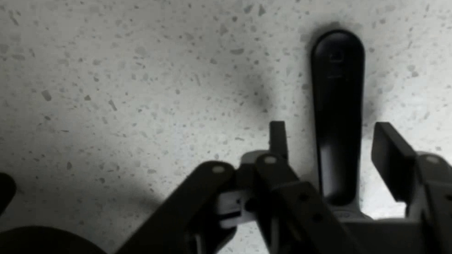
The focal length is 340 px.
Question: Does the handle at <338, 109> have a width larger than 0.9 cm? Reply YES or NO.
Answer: YES

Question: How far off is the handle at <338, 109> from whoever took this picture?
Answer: The camera is 0.155 m from the handle at <338, 109>.

